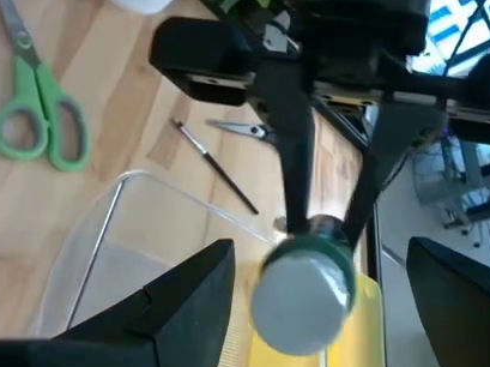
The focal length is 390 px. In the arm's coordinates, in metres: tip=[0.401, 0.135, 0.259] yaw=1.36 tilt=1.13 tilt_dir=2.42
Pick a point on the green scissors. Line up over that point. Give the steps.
Green scissors: at (38, 101)
Going straight down, the gripper lands at: (308, 267)
Gap right in the image: about -0.058 m
Gap up in the image: about 0.192 m
Image right, in the arm's axes = (cos(yaw), sin(yaw)) = (cos(1.36), sin(1.36)) = (0.209, 0.978)
Image up, in the arm's axes = (-sin(yaw), cos(yaw)) = (-0.978, 0.209)
Move = gap right * image right + gap up * image up = -0.058 * (0.209, 0.978) + 0.192 * (-0.978, 0.209) = (-0.200, -0.017) m
Goal = tip + move = (0.401, 0.135) + (-0.200, -0.017) = (0.201, 0.118) m
Distance to move = sqrt((-0.200)^2 + (-0.017)^2) = 0.201 m
Already lined up (within 0.02 m)? 0.201 >= 0.02, so no
